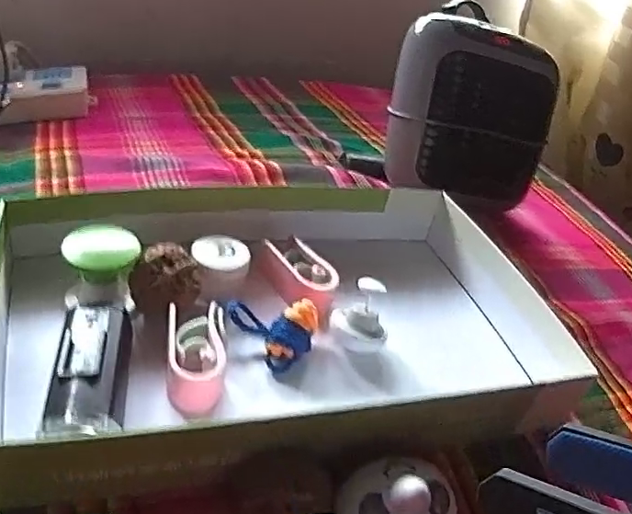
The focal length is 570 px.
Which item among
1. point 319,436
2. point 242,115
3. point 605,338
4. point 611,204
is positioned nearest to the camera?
point 319,436

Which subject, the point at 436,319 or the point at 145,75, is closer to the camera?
the point at 436,319

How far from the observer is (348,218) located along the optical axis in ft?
1.035

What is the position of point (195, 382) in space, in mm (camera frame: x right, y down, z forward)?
(-42, 43, 191)

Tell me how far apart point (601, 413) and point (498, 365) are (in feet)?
0.208

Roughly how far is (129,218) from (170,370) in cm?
10.1

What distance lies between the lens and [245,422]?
0.158 metres

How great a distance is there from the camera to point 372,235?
0.328 meters

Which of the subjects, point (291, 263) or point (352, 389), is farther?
point (291, 263)

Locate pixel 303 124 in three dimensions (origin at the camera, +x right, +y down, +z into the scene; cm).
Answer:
(-0.8, -11.7, 49.1)

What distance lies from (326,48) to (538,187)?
30.4 cm

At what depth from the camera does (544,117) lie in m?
0.371

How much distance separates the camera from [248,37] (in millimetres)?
619

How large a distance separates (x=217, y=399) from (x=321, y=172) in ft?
0.733

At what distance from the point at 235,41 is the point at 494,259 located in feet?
1.463

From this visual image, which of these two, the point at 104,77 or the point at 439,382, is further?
the point at 104,77

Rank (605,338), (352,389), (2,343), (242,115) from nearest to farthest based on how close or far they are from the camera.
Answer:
(2,343) → (352,389) → (605,338) → (242,115)

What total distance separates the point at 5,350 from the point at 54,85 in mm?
289

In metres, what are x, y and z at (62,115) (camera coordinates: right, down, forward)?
(-0.194, -0.122, 0.414)

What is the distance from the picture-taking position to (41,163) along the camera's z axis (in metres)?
0.339

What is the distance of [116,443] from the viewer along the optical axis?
0.473 ft

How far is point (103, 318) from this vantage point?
0.656 feet

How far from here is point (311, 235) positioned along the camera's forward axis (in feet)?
1.025
